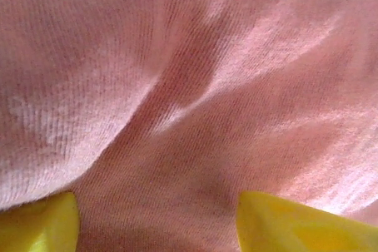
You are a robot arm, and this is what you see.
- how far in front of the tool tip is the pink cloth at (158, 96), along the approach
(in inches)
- 0.3 in along the approach axis.
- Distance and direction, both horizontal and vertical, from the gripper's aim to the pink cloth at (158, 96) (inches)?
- Adjust 0.0 in to the right and 1.3 in up.
